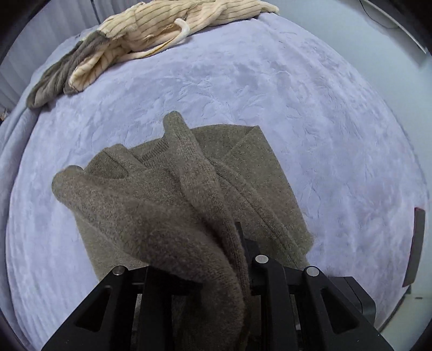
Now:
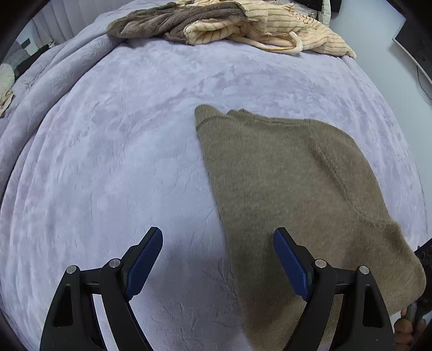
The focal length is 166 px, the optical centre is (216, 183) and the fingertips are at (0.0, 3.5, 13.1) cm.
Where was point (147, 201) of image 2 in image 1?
[70, 255]
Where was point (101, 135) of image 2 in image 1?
[36, 212]
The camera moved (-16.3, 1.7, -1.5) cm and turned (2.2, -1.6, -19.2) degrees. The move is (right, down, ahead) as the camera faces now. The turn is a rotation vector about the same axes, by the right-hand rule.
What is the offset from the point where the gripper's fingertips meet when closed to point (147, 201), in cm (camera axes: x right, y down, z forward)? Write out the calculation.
Same point in image 1: (70, 255)
Lens distortion: too large to triangulate
Estimated depth: about 17.6 cm
Right of the camera: about -7.9 cm
Down from the camera: about 2.0 cm
Offset = (right, down, depth) - fingertips = (-7.9, 2.0, 17.6) - (0.0, 3.5, 13.1) = (-7.9, -1.5, 4.5) cm
Is that point where the fingertips would close? no
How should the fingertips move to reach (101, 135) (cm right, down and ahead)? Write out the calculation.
Same point in image 1: (36, 212)
Lens distortion: too large to triangulate
Estimated depth: about 19.2 cm
Right of the camera: about -16.8 cm
Down from the camera: about -7.0 cm
Offset = (right, down, depth) - fingertips = (-16.8, -7.0, 19.2) - (0.0, 3.5, 13.1) = (-16.8, -10.5, 6.1) cm
Is that point where the fingertips would close? no
